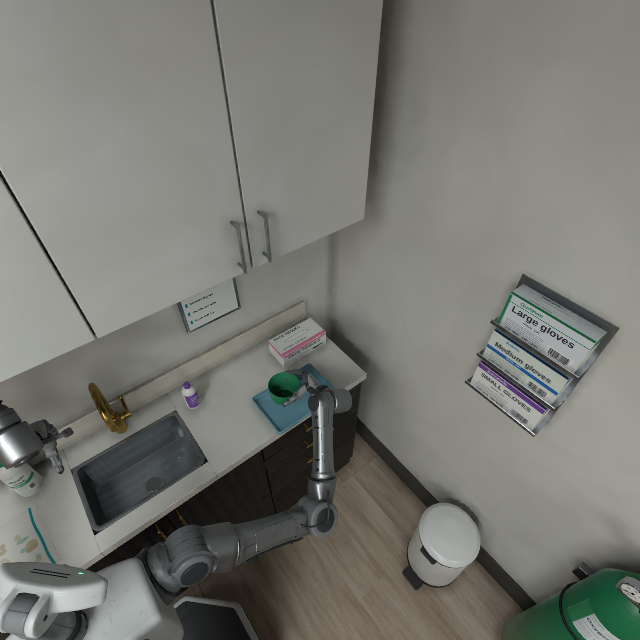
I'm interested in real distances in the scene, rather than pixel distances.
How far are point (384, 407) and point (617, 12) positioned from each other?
1645mm

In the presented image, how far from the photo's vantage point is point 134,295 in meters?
0.90

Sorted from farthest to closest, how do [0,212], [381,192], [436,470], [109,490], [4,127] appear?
[436,470] → [109,490] → [381,192] → [0,212] → [4,127]

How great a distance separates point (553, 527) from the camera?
1414mm

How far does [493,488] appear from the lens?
5.225 feet

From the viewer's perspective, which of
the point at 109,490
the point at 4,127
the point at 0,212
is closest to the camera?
the point at 4,127

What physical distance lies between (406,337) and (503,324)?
0.53 metres

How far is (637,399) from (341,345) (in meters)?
1.29

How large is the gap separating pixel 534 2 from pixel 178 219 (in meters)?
0.82

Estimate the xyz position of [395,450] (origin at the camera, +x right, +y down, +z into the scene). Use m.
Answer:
(0.396, 0.685, 2.134)

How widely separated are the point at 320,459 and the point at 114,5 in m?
1.12

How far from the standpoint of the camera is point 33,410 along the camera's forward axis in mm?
1282

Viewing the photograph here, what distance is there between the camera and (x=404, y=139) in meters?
1.18

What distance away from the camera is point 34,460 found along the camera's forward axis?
137.3cm

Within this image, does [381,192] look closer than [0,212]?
No

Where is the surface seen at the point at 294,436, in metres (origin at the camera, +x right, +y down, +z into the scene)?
(-0.101, 0.462, 1.614)

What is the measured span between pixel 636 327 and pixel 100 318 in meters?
1.17

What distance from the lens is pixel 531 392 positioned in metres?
1.12

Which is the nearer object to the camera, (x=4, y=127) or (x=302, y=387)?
(x=4, y=127)

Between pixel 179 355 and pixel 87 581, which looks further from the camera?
pixel 179 355

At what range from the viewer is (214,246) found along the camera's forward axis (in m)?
0.95

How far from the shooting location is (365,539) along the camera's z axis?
201.0 centimetres

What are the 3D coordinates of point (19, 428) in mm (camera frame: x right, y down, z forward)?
(-631, 228, 854)
